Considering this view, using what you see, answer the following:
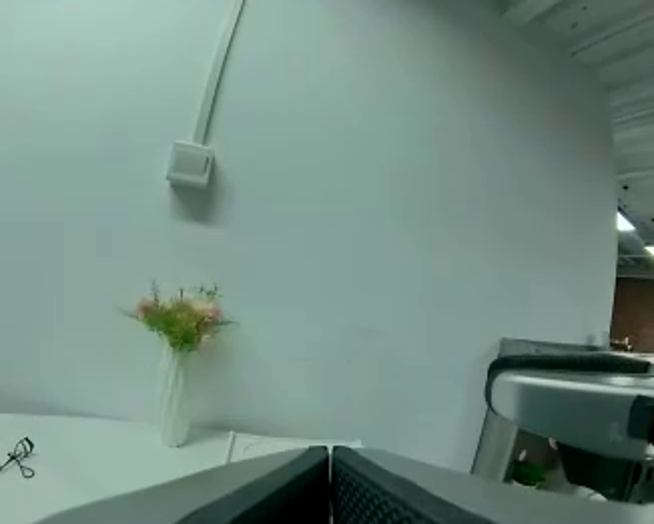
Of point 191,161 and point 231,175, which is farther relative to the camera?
point 231,175

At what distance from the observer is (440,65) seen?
892 millimetres

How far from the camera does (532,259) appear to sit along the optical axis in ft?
3.29

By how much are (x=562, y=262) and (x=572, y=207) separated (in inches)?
10.43

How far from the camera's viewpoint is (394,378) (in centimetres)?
78.4

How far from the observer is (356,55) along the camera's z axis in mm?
787

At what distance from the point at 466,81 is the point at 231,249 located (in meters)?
0.95

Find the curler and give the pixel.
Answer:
(15, 462)

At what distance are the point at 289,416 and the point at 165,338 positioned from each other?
362 millimetres

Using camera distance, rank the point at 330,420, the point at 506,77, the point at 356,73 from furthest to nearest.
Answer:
the point at 506,77 > the point at 356,73 > the point at 330,420

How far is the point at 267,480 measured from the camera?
0.236 ft

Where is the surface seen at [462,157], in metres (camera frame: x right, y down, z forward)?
(0.423, -0.334, 0.898)

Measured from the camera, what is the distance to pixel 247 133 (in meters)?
0.68

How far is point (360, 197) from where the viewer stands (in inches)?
30.29

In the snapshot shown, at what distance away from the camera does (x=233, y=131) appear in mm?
670

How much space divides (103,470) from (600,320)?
6.478 ft

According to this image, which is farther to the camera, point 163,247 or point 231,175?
point 231,175

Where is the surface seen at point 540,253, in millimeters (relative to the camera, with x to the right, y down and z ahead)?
(811, -46, 1022)
